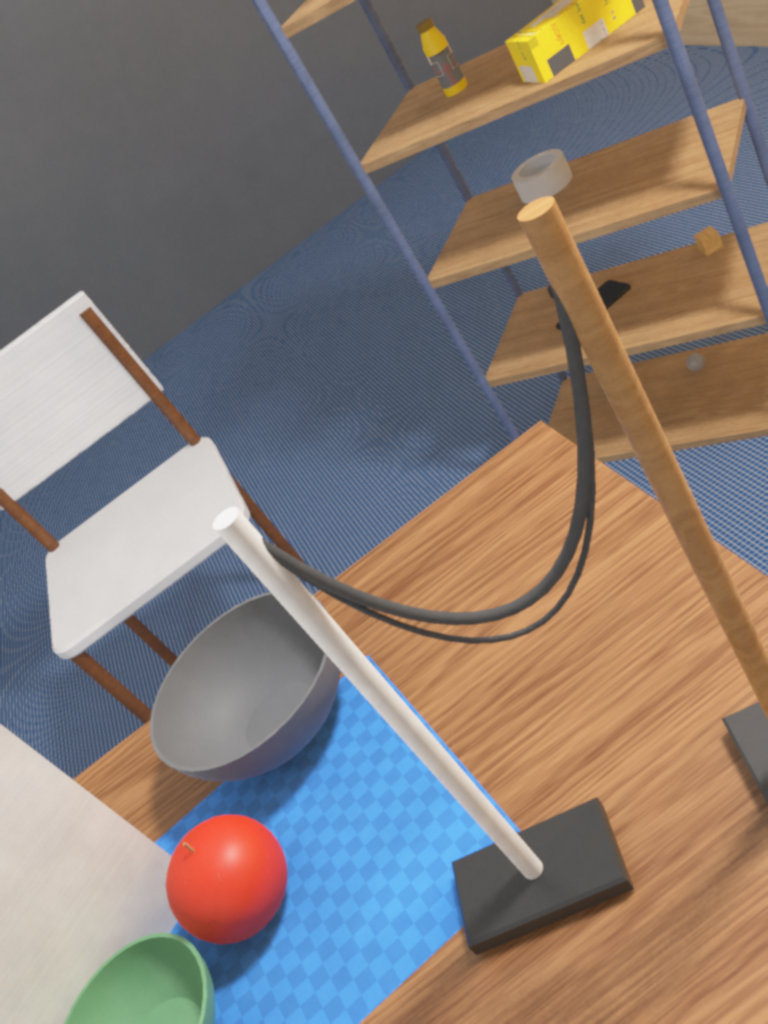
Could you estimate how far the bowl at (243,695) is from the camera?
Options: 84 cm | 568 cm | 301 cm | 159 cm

84 cm

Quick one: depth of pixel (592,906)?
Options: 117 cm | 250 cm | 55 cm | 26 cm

55 cm

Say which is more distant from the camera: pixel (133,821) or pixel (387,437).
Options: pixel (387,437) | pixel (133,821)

pixel (387,437)

